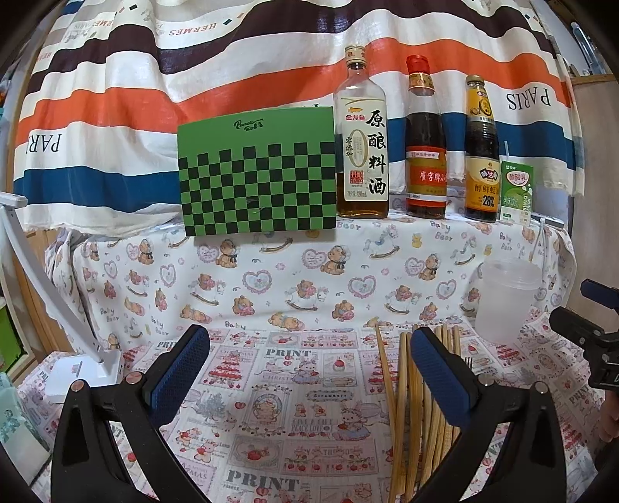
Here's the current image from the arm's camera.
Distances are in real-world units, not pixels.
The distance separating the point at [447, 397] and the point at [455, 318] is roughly 30 centimetres.
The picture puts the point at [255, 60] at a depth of 24 centimetres.
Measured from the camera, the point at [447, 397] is 6 centimetres away.
